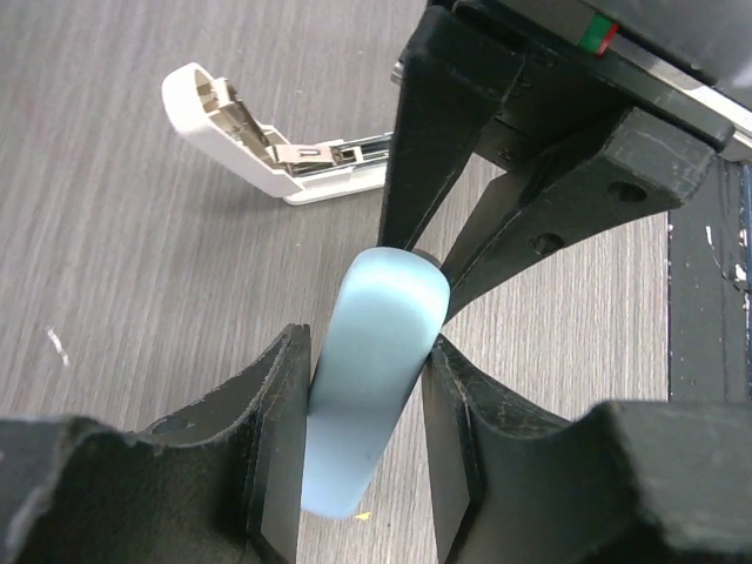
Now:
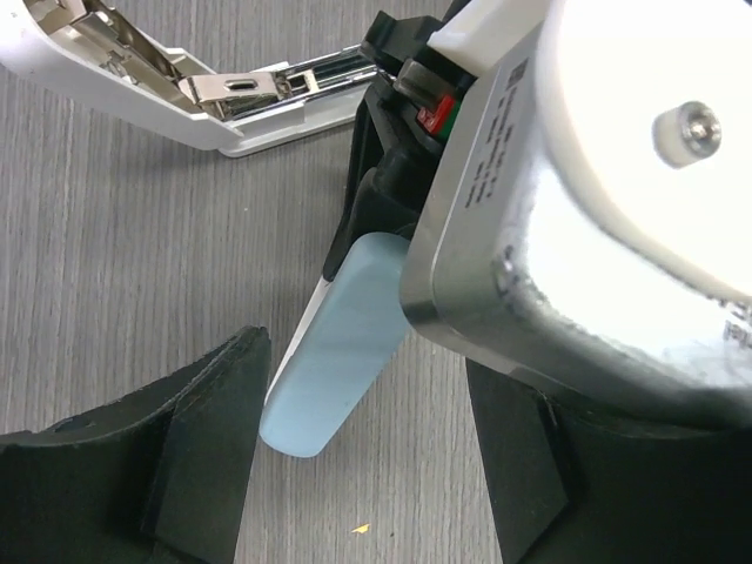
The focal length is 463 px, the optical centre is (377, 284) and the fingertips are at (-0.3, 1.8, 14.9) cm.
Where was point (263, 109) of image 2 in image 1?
[322, 171]
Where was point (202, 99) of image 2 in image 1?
[280, 160]
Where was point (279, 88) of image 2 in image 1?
[334, 158]
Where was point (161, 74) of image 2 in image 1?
[259, 142]
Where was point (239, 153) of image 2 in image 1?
[299, 202]
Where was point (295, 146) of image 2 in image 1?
[341, 201]
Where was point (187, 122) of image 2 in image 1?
[269, 175]
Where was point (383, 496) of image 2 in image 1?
[384, 489]
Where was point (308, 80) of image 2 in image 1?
[356, 153]
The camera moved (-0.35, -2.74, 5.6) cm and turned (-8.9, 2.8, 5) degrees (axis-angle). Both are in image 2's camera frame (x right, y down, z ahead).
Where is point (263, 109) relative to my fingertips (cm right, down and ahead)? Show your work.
In image 1: (322, 171)
Lens distortion: small
Corrected for the turn = (322, 171) rotated by (8.9, -2.8, -5) degrees = (282, 97)
Parallax in x = 282 - 263 = 19 px
Pixels from centre = 282 - 377 = -95 px
Depth = (focal length · move right - pixels from centre · move ahead) / parallax = (463 · (-0.35) - (-95) · 5.6) / 19 = (-162.05 - (-532)) / 19 = 369.95 / 19 = 19.5 cm
Right of the camera = (x - centre x) · depth / focal length = (263 - 377) · 19.5 / 463 = -4.8 cm
Down from the camera = (y - centre y) · depth / focal length = (109 - 284) · 19.5 / 463 = -7.4 cm
Offset = (right, down, depth) - fingertips = (-4.8, -7.4, 19.5) - (-0.3, 1.8, 14.9) = (-4.5, -9.2, 4.6) cm
Is that point where the fingertips would close? no
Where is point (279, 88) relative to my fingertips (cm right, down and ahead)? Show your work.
In image 1: (334, 158)
Lens distortion: small, but the shift is too small to rely on once the turn is undone
Estimated depth ≈ 19.5 cm
Right of the camera = (x - centre x) · depth / focal length = (279 - 377) · 19.5 / 463 = -4.1 cm
Down from the camera = (y - centre y) · depth / focal length = (88 - 284) · 19.5 / 463 = -8.3 cm
Offset = (right, down, depth) - fingertips = (-4.1, -8.3, 19.5) - (-0.3, 1.8, 14.9) = (-3.8, -10.1, 4.6) cm
Is that point where the fingertips would close? no
